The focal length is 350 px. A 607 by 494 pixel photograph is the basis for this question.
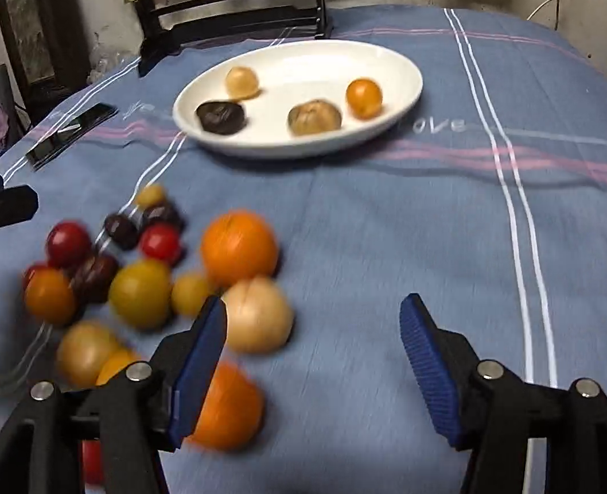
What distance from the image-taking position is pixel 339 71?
378mm

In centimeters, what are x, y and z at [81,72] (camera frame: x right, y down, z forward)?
(-108.1, -79.7, 129.1)

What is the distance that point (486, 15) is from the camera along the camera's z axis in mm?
490

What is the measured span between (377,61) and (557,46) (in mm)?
331

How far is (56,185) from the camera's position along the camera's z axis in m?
0.34

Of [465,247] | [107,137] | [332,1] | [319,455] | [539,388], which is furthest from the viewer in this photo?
[332,1]

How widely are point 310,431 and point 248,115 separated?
30.0 cm

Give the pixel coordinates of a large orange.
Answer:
[229, 406]

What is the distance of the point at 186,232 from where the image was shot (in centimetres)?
25.0

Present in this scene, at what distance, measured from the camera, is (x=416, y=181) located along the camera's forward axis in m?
0.24

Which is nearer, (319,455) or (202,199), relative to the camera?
(319,455)

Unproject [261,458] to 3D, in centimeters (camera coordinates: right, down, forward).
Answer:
(-2.0, 9.9, 14.2)

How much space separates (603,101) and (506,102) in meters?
0.15

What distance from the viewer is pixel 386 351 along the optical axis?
169 millimetres

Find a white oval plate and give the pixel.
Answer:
[401, 67]

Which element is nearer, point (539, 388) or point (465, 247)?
point (539, 388)

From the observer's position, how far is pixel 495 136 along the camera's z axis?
10.22 inches

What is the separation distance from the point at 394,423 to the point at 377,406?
1.1cm

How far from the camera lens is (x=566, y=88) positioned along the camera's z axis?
29.9 cm
